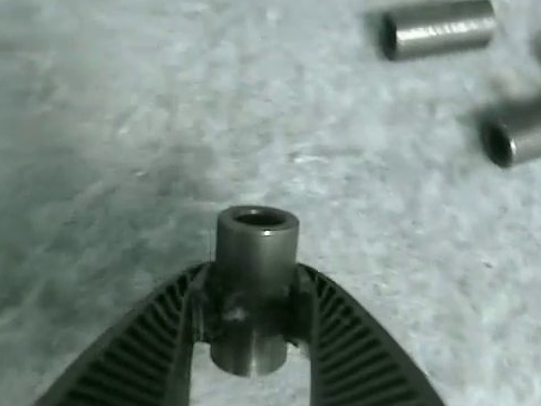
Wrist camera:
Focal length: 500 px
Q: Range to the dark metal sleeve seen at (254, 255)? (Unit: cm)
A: About 10.6 cm.
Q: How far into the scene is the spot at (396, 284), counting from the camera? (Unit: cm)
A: About 16.6 cm.
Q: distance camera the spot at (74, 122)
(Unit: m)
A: About 0.175 m.
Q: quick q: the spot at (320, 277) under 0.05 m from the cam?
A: No.
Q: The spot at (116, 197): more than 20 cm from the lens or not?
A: No.
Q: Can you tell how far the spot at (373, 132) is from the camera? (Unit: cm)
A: About 17.3 cm.
